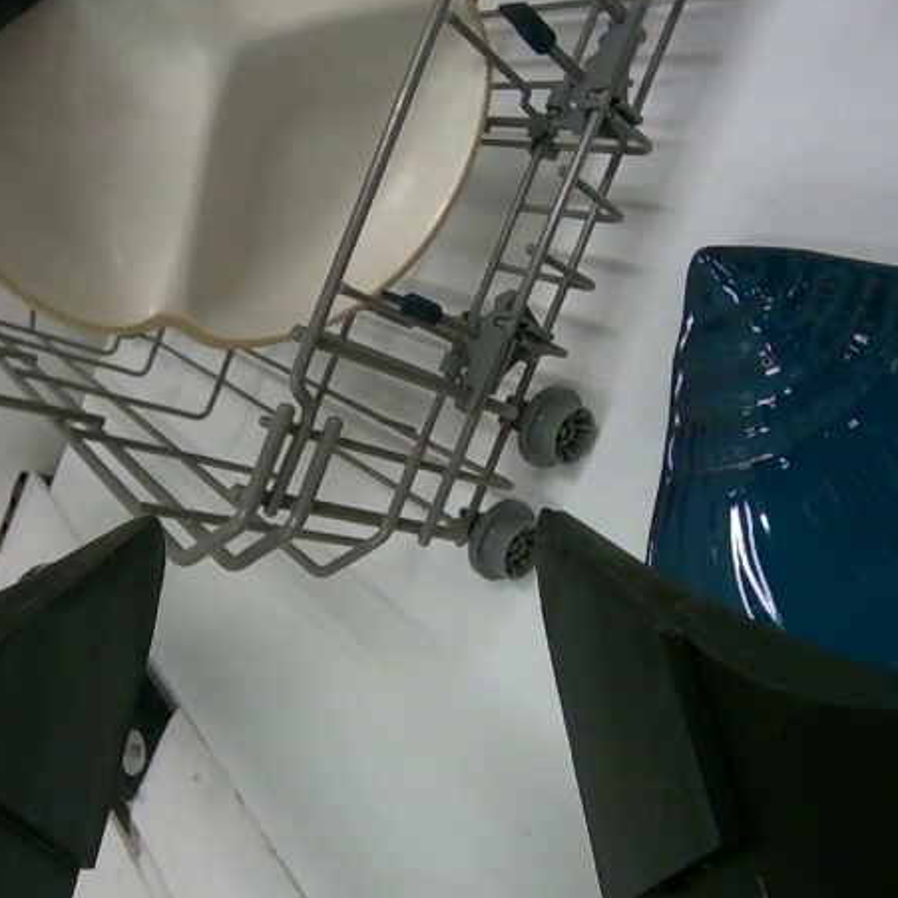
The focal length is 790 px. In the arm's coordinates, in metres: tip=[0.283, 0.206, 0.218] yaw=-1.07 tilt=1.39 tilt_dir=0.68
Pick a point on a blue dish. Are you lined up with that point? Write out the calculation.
Blue dish: pixel (851, 462)
Going straight down, the gripper lands at: (763, 645)
Offset right in the picture ≈ 0.049 m
Offset up in the picture ≈ 0.045 m
Picture right, in the arm's axes = (cos(yaw), sin(yaw)) = (cos(-1.07), sin(-1.07)) = (0.480, -0.877)
Picture up, in the arm's axes = (-sin(yaw), cos(yaw)) = (0.877, 0.480)
Move = offset right × picture right + offset up × picture up = 0.049 × (0.480, -0.877) + 0.045 × (0.877, 0.480) = (0.063, -0.021) m
Goal = tip + move = (0.283, 0.206) + (0.063, -0.021) = (0.346, 0.185) m
Distance to move = √(0.063² + (-0.021)²) = 0.066 m
Lined up (within 0.02 m)? 0.066 ≥ 0.02, so no
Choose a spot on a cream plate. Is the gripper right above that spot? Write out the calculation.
Cream plate: pixel (192, 124)
Going straight down, the gripper lands at: (763, 645)
Offset right in the picture ≈ -0.076 m
Offset up in the picture ≈ 0.161 m
Picture right, in the arm's axes = (cos(yaw), sin(yaw)) = (cos(-1.07), sin(-1.07)) = (0.480, -0.877)
Picture up, in the arm's axes = (-sin(yaw), cos(yaw)) = (0.877, 0.480)
Move = offset right × picture right + offset up × picture up = -0.076 × (0.480, -0.877) + 0.161 × (0.877, 0.480) = (0.105, 0.144) m
Goal = tip + move = (0.283, 0.206) + (0.105, 0.144) = (0.388, 0.350) m
Distance to move = √(0.105² + 0.144²) = 0.178 m
Lined up (within 0.02 m)? 0.178 ≥ 0.02, so no
